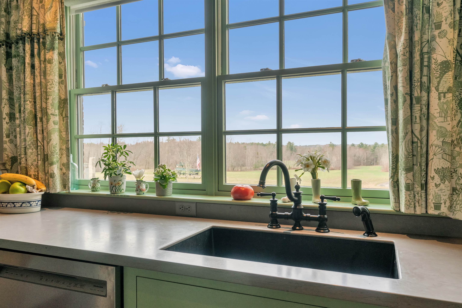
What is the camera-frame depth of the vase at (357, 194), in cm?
152.3
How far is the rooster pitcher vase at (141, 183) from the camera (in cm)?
190.9
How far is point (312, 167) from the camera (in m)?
1.534
